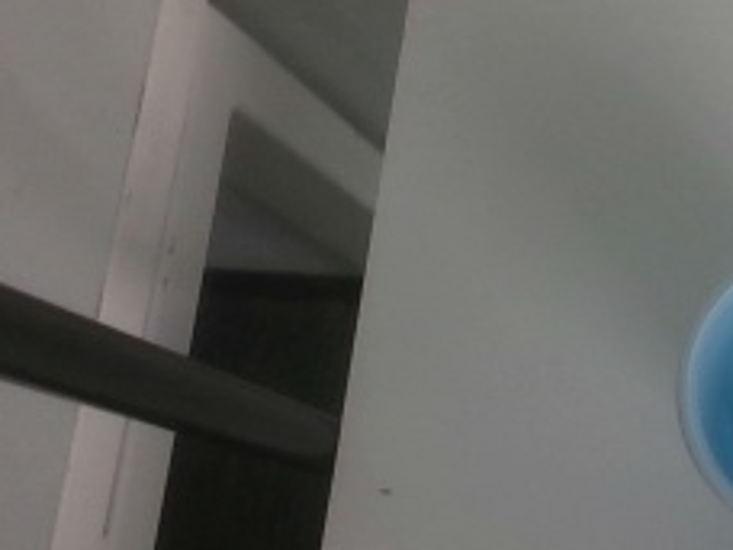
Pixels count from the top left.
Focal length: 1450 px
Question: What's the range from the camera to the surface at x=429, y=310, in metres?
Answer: 0.441 m, roughly.

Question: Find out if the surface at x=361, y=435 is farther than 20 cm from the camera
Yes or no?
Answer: yes

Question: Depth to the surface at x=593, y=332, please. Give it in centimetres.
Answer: It's about 41.9 cm away.

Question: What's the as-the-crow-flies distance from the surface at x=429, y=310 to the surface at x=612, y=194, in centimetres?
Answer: Approximately 6.5 cm.

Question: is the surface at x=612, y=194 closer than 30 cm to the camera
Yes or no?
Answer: no

